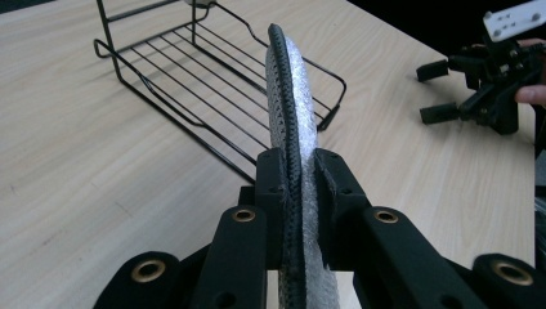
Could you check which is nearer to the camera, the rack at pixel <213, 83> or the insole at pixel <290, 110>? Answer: insole
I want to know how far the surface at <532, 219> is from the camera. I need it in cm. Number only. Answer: 31.3
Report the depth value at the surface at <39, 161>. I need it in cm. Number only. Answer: 22.1
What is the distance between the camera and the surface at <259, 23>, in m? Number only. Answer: 0.419
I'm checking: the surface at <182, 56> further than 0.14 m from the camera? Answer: Yes.
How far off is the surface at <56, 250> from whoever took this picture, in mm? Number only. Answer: 188
